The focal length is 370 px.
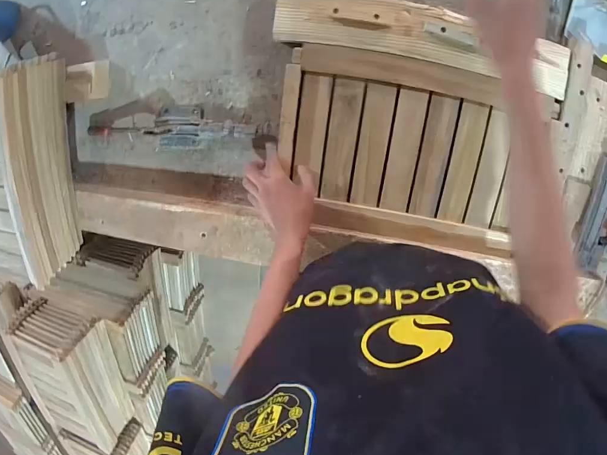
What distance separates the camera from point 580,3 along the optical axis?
0.415 m

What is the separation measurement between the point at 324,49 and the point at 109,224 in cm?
56.1

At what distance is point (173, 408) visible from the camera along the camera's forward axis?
28.9cm

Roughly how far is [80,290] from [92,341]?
21.8cm

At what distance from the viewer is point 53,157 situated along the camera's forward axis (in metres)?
0.611

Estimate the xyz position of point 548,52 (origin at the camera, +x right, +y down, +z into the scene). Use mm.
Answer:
(383, -292, 446)

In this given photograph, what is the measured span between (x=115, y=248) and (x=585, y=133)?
139.9 cm

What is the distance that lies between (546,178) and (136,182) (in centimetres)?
71.7

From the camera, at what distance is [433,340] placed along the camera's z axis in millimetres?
260

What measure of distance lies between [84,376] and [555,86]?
123.5 cm

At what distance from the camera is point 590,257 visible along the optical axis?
0.521m

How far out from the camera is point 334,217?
2.060 ft

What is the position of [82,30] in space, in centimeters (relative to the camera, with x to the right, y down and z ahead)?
(-47.9, -42.3, 59.8)

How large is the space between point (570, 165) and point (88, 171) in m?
0.972

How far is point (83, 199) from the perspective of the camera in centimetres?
70.5

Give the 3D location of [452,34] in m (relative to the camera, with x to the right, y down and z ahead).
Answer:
(0.216, -0.296, 0.467)

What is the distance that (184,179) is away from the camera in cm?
70.3

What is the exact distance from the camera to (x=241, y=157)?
26.12 inches
